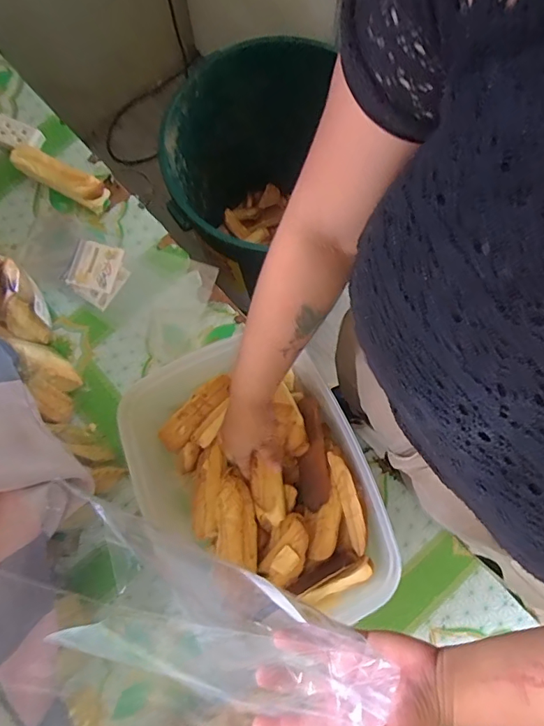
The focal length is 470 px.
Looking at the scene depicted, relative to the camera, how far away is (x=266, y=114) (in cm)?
104.7

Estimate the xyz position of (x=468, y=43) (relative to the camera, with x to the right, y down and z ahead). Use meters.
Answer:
(0.073, -0.119, 0.177)

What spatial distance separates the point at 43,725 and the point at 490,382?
474 millimetres

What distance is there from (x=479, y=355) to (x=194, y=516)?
0.51 m

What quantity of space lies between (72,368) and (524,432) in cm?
60.9

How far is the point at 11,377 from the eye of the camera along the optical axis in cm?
48.2

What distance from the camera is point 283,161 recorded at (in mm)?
1196

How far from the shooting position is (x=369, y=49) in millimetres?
227

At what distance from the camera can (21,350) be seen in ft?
1.81

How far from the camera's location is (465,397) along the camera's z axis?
0.20m

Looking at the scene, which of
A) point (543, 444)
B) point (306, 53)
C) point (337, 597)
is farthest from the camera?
point (306, 53)

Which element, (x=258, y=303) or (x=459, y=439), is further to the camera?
(x=258, y=303)

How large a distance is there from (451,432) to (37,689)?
16.95 inches

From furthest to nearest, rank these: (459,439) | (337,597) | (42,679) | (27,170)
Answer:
(27,170)
(337,597)
(42,679)
(459,439)

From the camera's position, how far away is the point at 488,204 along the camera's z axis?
0.17 m

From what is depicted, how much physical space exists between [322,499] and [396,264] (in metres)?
0.42

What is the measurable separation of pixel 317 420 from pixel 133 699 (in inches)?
16.37

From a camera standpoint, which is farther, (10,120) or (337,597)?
(10,120)

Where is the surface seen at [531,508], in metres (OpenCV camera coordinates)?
(0.110, 0.061, 0.195)

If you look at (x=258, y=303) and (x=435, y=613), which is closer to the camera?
(x=258, y=303)

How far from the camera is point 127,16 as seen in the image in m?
1.26

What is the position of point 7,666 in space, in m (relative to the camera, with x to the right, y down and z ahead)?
(-0.226, 0.259, 0.399)

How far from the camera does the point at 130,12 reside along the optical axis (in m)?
1.27
